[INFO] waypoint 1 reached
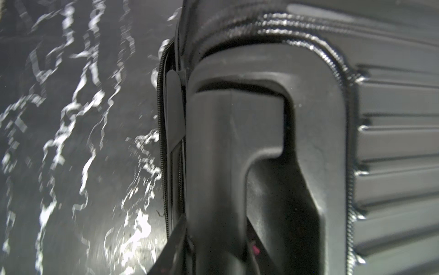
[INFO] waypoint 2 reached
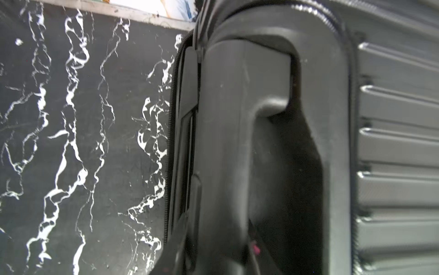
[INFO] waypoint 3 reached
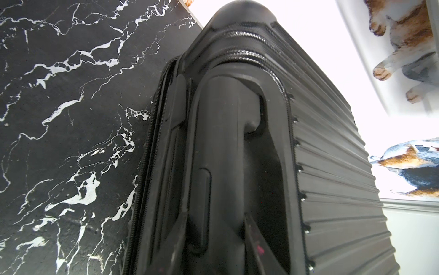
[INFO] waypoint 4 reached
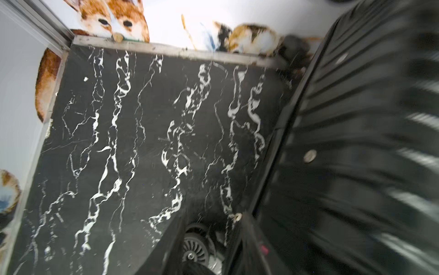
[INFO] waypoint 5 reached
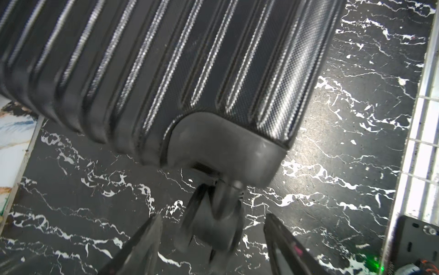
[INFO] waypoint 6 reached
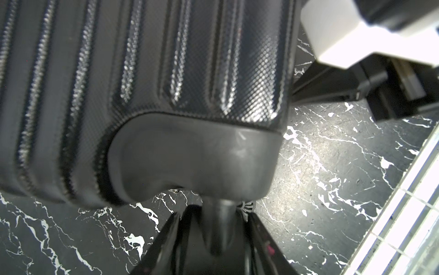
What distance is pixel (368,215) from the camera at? 9.3 in.
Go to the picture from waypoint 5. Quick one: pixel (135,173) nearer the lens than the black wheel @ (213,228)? No.
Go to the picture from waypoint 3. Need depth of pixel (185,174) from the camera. 4.0 in.
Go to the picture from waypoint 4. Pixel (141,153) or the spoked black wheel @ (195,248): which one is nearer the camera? The spoked black wheel @ (195,248).
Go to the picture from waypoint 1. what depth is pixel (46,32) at 8.6 in.
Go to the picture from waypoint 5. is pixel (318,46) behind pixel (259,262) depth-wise No.
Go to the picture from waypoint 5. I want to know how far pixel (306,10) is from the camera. 3.6 in.
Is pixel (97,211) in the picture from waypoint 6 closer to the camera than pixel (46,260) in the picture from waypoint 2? No.
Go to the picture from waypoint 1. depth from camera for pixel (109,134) 9.1 in.
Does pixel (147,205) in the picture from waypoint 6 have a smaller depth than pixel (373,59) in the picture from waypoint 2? No.
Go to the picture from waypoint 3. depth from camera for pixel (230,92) 4.1 in.
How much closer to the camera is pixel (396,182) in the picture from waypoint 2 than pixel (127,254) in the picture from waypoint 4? 6.1 in.
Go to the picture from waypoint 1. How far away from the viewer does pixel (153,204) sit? 9.5 in.
